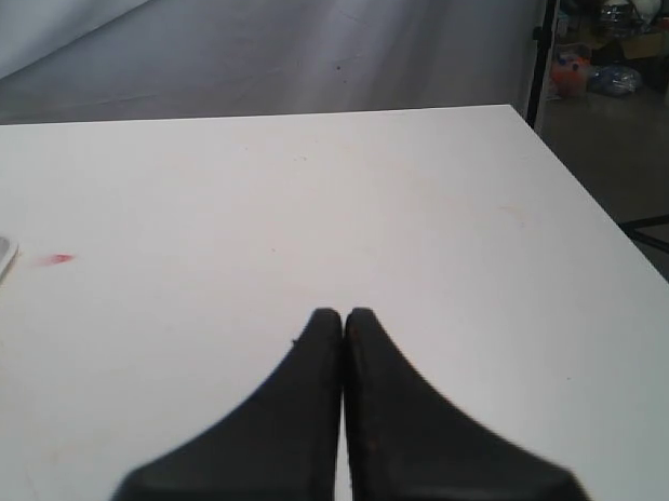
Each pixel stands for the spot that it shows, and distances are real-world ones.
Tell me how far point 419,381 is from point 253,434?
30 millimetres

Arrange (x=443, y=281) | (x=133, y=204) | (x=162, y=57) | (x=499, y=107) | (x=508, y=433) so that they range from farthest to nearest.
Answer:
(x=162, y=57) > (x=499, y=107) > (x=133, y=204) > (x=443, y=281) > (x=508, y=433)

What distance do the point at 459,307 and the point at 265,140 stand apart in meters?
0.336

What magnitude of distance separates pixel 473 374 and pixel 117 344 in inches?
9.36

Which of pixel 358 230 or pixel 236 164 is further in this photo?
pixel 236 164

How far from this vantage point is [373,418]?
74 millimetres

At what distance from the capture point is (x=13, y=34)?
3.358ft

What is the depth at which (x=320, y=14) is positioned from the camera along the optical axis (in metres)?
1.100

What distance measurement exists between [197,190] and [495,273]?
297mm

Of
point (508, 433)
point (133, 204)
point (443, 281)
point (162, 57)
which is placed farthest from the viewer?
point (162, 57)

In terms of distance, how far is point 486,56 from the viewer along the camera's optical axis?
1.177 meters

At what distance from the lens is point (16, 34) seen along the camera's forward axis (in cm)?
102.4

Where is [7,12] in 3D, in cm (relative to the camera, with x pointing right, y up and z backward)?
(-62.3, 45.4, -100.0)

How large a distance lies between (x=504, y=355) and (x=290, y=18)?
951mm

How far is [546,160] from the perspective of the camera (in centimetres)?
57.6

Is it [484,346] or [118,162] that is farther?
[118,162]

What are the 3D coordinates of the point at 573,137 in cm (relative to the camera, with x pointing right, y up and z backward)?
(91.8, 43.5, -204.4)

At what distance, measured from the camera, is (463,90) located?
121.7 centimetres

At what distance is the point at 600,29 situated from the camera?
247.0cm

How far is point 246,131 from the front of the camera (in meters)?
0.648

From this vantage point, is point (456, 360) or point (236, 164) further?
point (236, 164)

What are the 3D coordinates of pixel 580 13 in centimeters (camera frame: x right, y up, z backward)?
(118.4, 114.1, -253.4)

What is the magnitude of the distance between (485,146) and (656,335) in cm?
29.9
